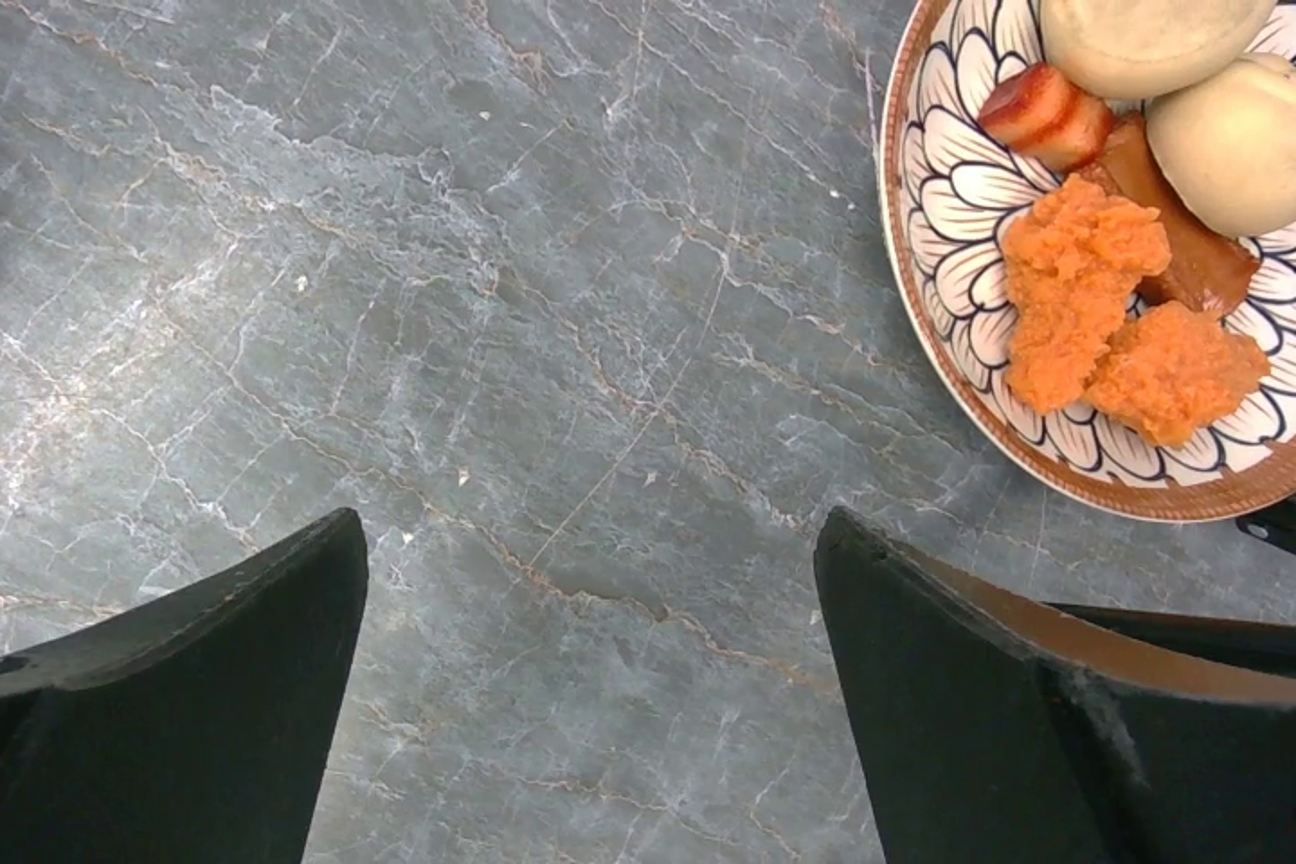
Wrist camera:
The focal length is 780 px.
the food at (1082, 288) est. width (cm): 4.1
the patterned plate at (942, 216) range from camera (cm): 25.1
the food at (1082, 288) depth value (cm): 23.0
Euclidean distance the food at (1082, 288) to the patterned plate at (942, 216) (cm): 4.7
